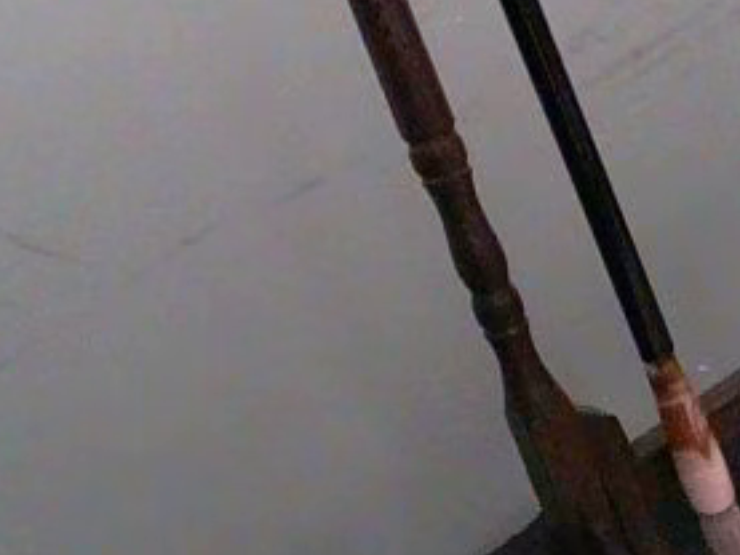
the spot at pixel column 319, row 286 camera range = 16.0 in
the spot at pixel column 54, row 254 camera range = 14.5 in
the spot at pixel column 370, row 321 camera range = 16.4 in
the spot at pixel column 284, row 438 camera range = 16.4 in
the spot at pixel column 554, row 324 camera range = 17.5 in
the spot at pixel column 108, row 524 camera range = 15.9 in
